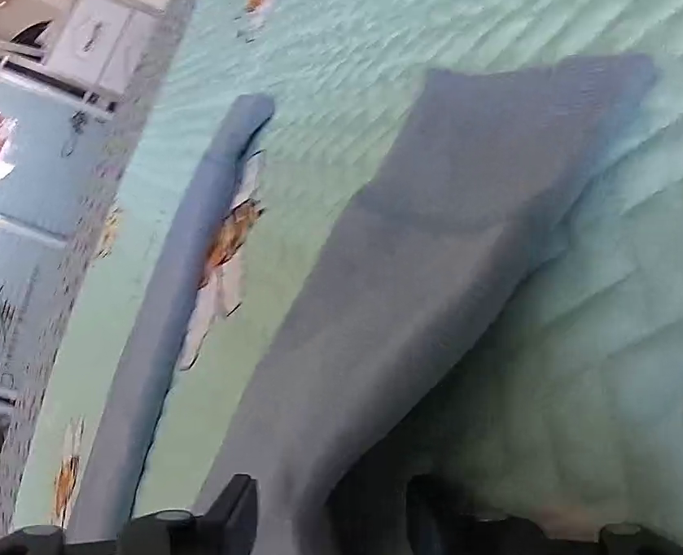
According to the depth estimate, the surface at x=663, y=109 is 12.1 cm from the camera.
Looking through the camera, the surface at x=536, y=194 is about 13.2 cm away.
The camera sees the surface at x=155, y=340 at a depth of 36.2 cm.
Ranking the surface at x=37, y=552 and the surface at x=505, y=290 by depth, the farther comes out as the surface at x=505, y=290.
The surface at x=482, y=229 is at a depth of 13.5 cm.
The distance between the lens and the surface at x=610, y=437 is 10.6 cm.
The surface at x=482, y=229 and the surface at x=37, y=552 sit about 11.0 cm from each other.
